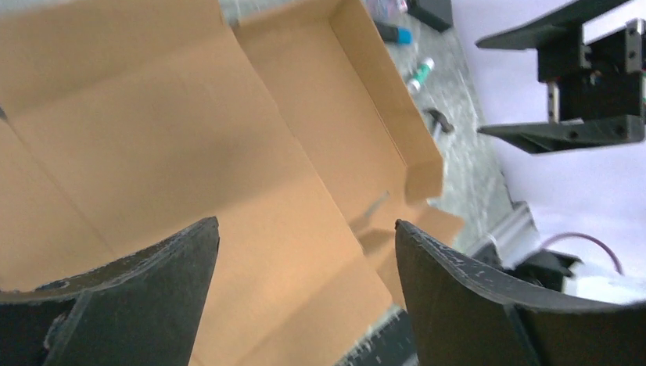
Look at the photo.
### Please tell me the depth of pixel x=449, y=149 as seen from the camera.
59.4 cm.

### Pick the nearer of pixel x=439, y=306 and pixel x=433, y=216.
Pixel x=439, y=306.

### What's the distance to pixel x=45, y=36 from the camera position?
23.0 cm.

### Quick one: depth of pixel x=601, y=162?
61.8 cm.

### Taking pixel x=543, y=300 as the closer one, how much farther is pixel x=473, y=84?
62.0 cm.

